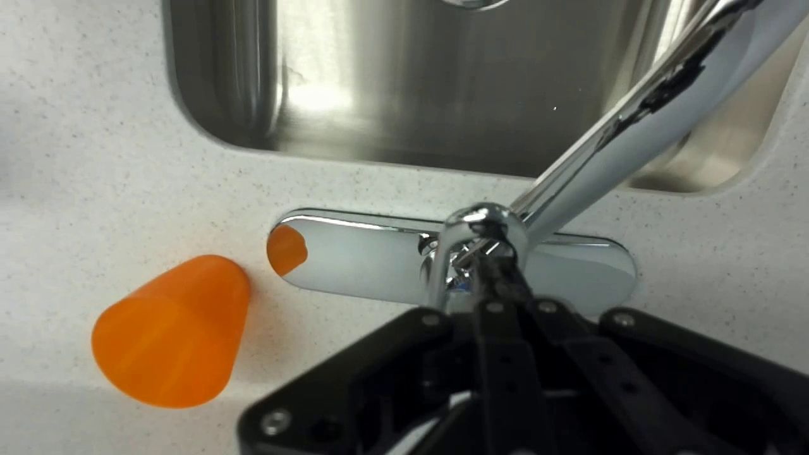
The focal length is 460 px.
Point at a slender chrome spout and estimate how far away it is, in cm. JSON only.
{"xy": [737, 30], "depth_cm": 14.2}
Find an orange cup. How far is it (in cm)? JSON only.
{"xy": [167, 333], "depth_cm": 31.5}
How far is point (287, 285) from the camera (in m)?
0.339
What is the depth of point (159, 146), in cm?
30.0
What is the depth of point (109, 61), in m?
0.280
